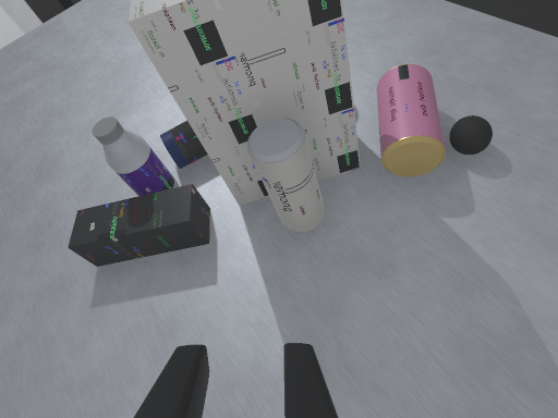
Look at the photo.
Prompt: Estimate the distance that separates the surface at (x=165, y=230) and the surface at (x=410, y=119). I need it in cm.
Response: 29.1

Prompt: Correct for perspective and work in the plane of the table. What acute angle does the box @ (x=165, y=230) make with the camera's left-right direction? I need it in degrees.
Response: 5

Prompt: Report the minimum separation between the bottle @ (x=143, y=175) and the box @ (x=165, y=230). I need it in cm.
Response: 1.8

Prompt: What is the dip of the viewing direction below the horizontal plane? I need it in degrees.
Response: 54

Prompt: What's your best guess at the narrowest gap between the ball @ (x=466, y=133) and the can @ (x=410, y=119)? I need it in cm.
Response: 1.1

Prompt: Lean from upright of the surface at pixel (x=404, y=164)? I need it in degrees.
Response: 0

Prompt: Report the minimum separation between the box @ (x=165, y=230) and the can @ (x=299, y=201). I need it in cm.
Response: 9.0

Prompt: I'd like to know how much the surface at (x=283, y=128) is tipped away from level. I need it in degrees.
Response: 0

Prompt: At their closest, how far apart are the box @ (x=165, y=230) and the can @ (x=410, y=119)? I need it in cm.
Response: 21.5

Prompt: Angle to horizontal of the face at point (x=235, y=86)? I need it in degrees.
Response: 90

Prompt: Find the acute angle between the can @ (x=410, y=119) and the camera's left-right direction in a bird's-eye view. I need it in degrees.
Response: 85

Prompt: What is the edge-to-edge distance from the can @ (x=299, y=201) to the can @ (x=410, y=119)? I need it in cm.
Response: 7.6

